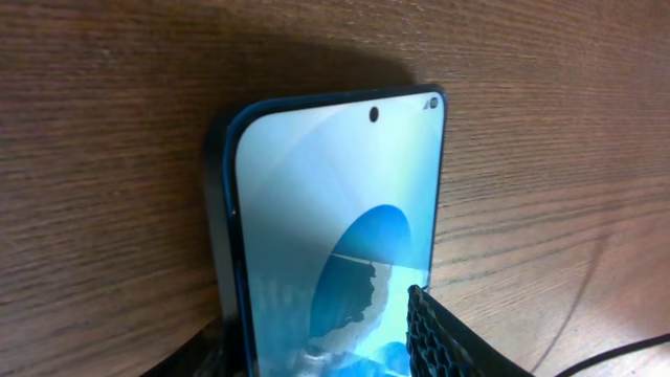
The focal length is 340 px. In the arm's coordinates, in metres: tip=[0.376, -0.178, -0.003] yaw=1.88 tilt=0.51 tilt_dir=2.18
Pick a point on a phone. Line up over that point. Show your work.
Phone: at (321, 176)
Going straight down, the gripper lands at: (332, 309)
Error right in the image ~ -0.007 m
Error up in the image ~ 0.042 m
Image right, in the arm's axes = (cos(yaw), sin(yaw)) = (cos(1.88), sin(1.88)) = (-0.304, 0.953)
Image up, in the arm's axes = (-sin(yaw), cos(yaw)) = (-0.953, -0.304)
Move = error right * image right + error up * image up = -0.007 * (-0.304, 0.953) + 0.042 * (-0.953, -0.304) = (-0.038, -0.019) m
Goal = tip + move = (0.376, -0.178) + (-0.038, -0.019) = (0.338, -0.197) m
Length of the move = sqrt((-0.038)**2 + (-0.019)**2) = 0.042 m
Already lined up (within 0.02 m)? 0.042 >= 0.02, so no
